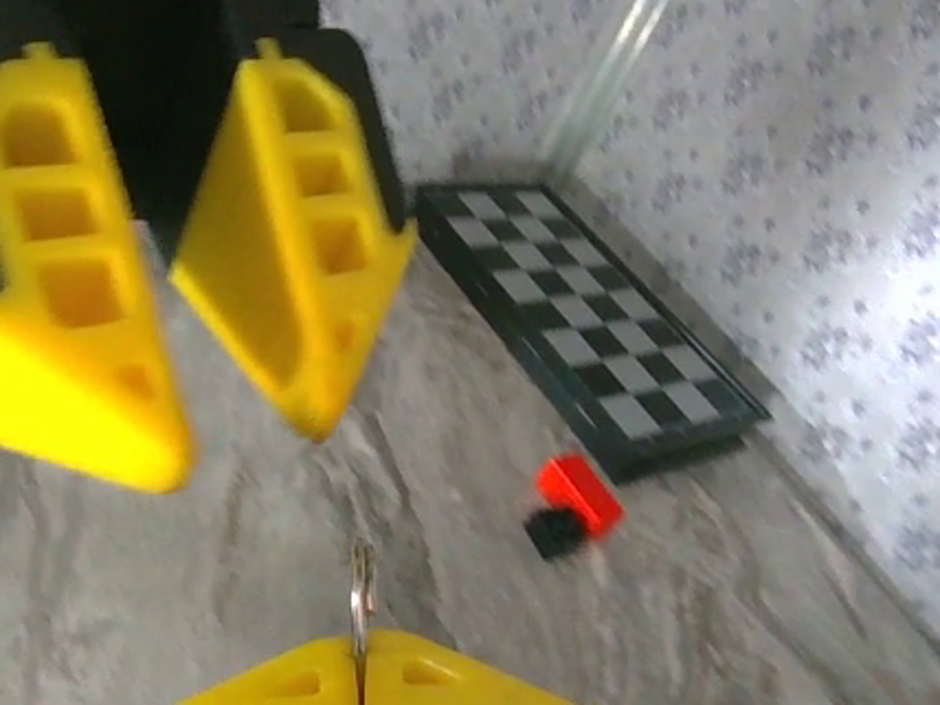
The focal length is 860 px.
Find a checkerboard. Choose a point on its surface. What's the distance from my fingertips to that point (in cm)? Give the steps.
Where the fingertips would meet: at (359, 679), depth ≈ 9.3 cm
Checkerboard: at (646, 398), depth ≈ 71.4 cm
Forward = object depth − fingertip depth = 71.4 − 9.3 = 62.1 cm
Right of the fingertips ≈ 24.6 cm
Down from the fingertips ≈ 0.1 cm
Total distance = √(forward² + right² + down²) = √(62.1² + 24.6² + 0.1²) = 66.8 cm
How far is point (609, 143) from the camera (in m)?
0.969
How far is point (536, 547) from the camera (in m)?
0.607
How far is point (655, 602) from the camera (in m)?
0.606
